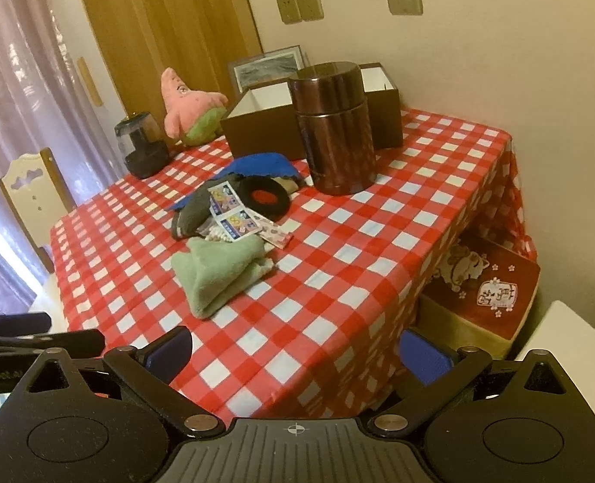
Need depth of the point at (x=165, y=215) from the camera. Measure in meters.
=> Its depth is about 0.604 m.
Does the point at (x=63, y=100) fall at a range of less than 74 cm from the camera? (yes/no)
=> No
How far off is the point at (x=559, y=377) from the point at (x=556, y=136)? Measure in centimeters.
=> Approximately 66.2 cm.
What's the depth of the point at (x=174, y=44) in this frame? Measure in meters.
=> It's roughly 0.768 m from the lens.
